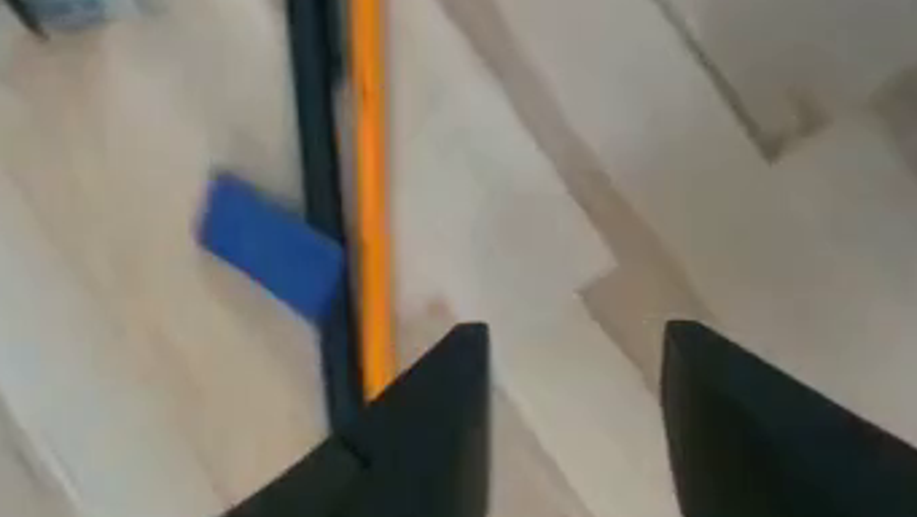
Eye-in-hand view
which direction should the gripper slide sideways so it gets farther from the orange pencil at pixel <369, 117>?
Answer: Right.
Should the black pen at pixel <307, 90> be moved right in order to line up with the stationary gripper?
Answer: Yes.
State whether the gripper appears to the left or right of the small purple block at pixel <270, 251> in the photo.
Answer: Right.
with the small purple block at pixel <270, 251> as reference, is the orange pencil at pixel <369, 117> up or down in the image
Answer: Up.
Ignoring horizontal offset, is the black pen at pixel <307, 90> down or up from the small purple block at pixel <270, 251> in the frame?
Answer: Up.
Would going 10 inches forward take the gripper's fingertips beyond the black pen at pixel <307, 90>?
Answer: Yes.
